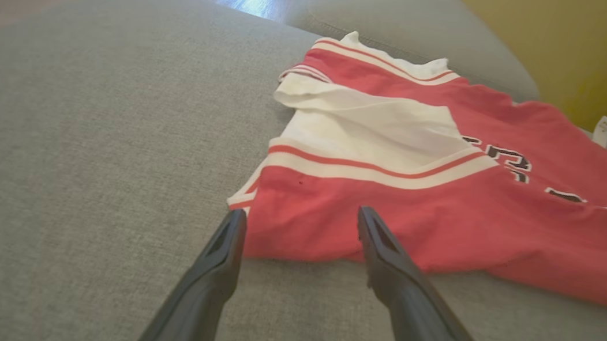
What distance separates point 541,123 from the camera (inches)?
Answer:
~11.3 inches
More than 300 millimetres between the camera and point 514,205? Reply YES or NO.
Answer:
NO
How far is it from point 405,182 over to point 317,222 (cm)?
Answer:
~6.8 centimetres
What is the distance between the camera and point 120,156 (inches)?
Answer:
~5.9 inches
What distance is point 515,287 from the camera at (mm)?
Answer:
~153 millimetres
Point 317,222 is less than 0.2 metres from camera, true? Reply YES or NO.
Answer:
YES
